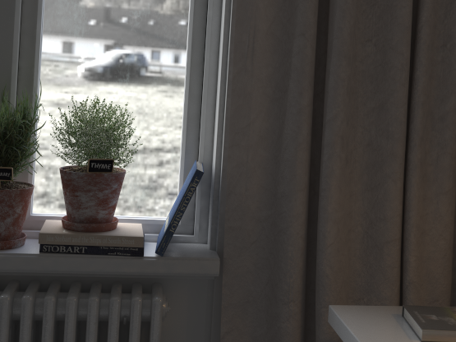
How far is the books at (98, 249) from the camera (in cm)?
174.3
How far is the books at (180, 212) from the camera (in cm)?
176.9
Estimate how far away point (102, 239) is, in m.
1.72
